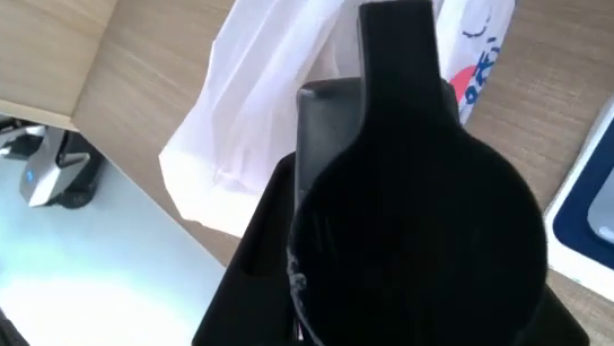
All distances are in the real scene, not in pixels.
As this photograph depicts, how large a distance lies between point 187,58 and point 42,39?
20.6 centimetres

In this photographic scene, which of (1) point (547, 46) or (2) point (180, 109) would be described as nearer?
(1) point (547, 46)

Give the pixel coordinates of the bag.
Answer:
[272, 128]

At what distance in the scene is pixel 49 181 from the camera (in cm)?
149.2

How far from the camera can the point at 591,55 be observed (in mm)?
203

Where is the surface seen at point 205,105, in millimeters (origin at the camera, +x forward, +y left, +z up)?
(294, 78, 53)

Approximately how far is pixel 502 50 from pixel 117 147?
436 mm

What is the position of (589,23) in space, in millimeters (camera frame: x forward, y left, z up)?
(208, -167, 88)

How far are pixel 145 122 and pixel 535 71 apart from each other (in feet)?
1.336

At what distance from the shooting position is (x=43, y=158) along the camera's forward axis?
59.39 inches

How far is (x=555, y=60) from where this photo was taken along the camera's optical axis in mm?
213

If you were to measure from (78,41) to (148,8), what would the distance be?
11.0 cm

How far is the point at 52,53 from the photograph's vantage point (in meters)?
0.499

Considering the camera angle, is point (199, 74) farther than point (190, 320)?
No

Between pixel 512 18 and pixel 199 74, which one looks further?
pixel 199 74

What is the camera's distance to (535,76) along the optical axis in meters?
0.216

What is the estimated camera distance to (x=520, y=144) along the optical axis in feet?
0.699

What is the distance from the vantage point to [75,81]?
1.750 ft
